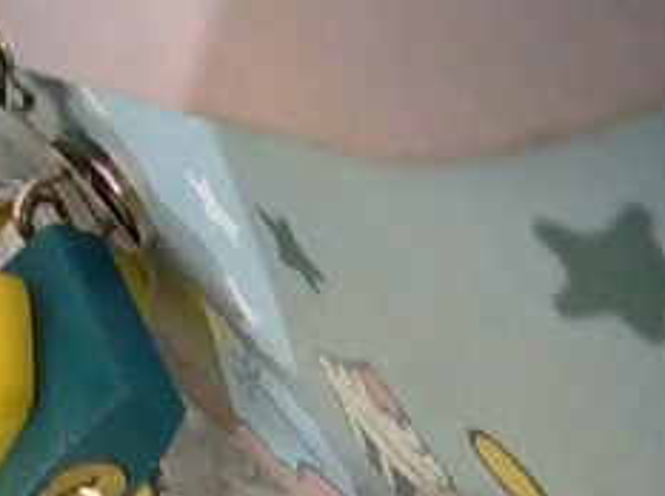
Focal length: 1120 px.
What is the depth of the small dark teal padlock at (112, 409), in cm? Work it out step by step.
Physical size ≈ 1.4 cm
Endpoints: (31, 400), (184, 418)
Apparent size = sqrt((184 - 31)^2 + (418 - 400)^2) = 154 px
Depth = focal length * physical size / apparent size = 1120 * 1.4 / 154 = 10.2 cm
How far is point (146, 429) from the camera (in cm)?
9.9
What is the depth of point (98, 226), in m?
0.112
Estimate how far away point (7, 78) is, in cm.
11.1
